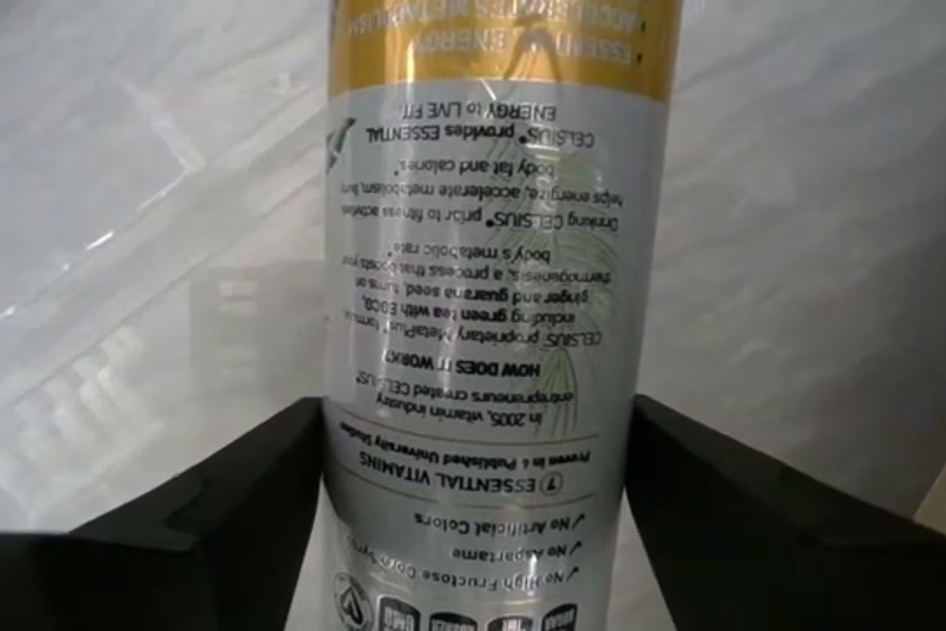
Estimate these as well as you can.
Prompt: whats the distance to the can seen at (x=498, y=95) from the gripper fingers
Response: about 6.2 centimetres

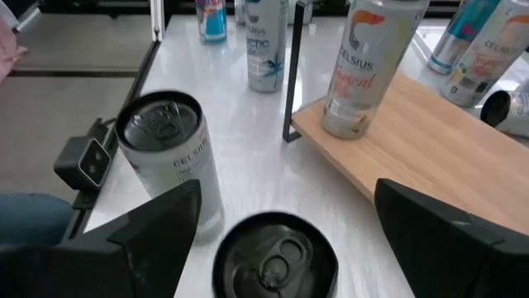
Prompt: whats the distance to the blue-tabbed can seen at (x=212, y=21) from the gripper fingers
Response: about 44.7 centimetres

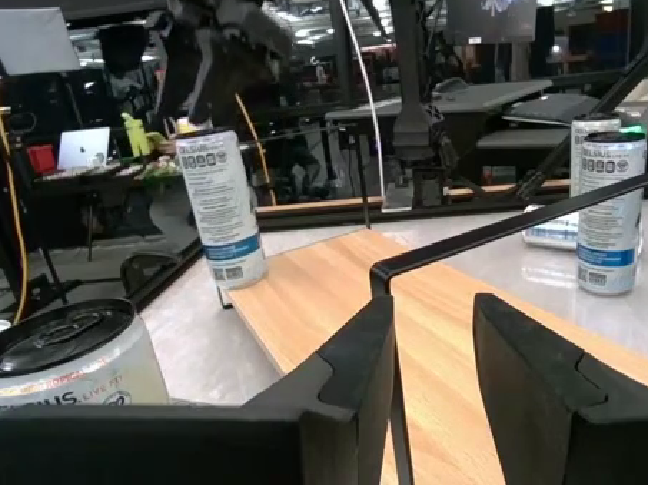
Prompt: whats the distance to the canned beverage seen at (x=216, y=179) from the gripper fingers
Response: about 37.3 centimetres

